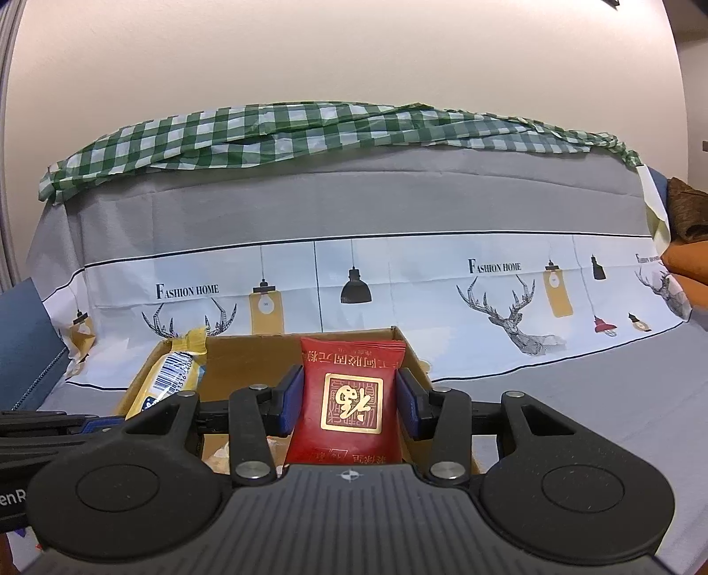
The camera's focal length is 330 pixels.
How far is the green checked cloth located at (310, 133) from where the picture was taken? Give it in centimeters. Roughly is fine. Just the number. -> 57
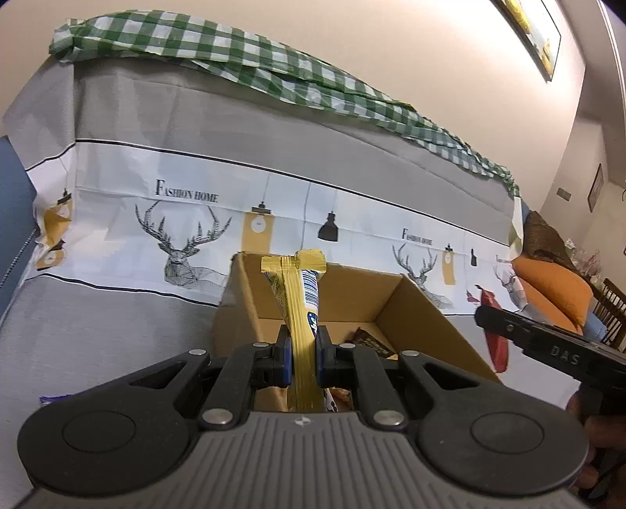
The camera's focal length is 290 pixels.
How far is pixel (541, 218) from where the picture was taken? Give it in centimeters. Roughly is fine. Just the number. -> 115
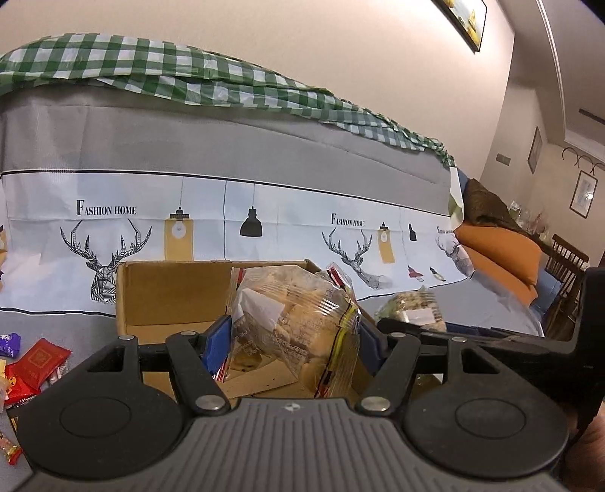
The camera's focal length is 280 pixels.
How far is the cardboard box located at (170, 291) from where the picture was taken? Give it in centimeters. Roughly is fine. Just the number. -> 33
